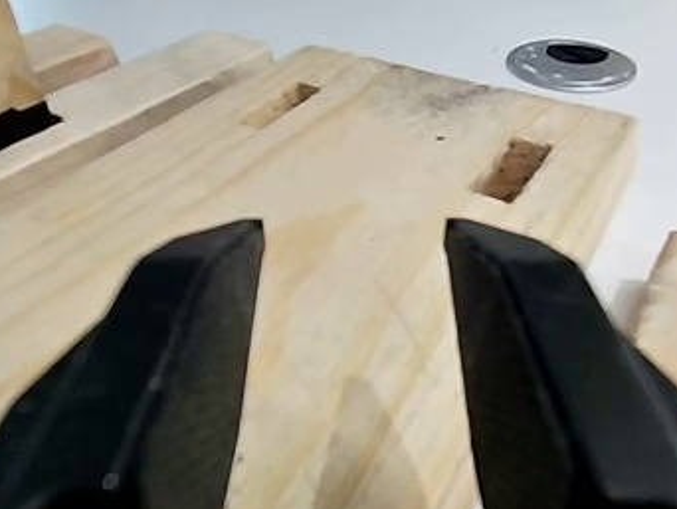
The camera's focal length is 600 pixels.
Q1. What distance is point (628, 10) from the camera at (millimetres)? Use a full sentence.
A1. In camera coordinates, point (628, 10) has a depth of 346mm.

Q2. Depth estimate for point (226, 288), please. [millimetres] Use a full sentence.
A2. Point (226, 288) appears at a camera distance of 85mm.

Q3. How far apart, point to point, are point (64, 10) and point (137, 307) (millimetres)? Use a full sentence.
A3. Taking depth into account, point (64, 10) and point (137, 307) are 360mm apart.

Q4. Is point (64, 10) located more distant from the camera compared to point (509, 40)?
A4. Yep

